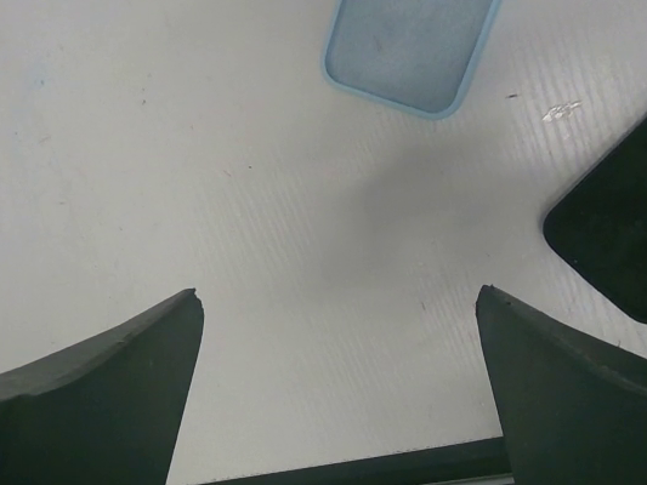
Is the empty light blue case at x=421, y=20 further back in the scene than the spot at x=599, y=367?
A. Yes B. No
A
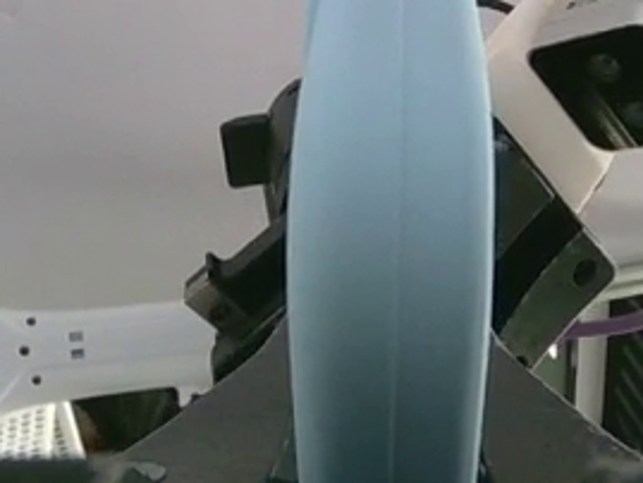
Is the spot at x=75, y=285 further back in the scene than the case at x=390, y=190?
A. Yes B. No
A
